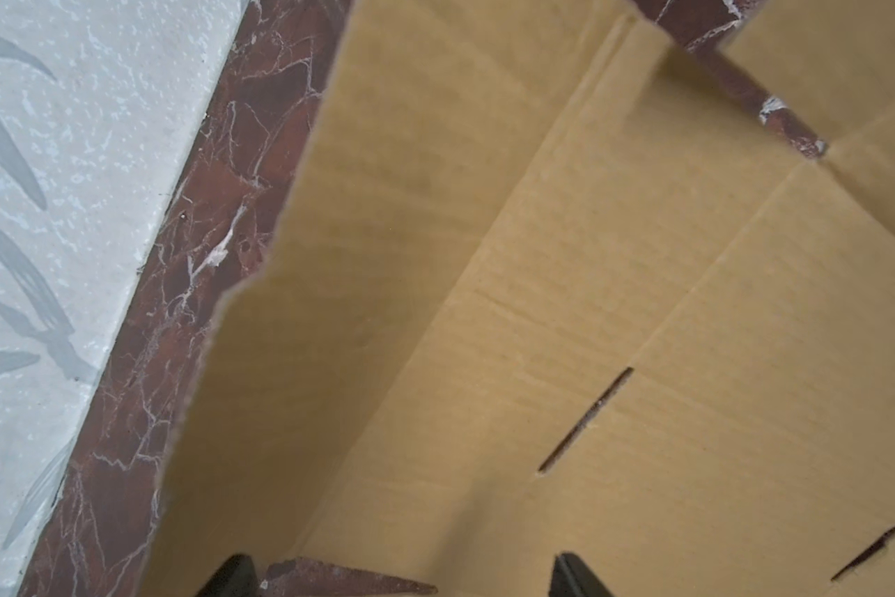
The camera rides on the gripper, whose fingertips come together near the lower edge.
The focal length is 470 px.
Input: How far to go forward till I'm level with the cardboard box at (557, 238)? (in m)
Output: 0.042 m
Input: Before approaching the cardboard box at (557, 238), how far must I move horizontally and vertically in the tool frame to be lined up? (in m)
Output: Right: 0.035 m / up: 0.053 m
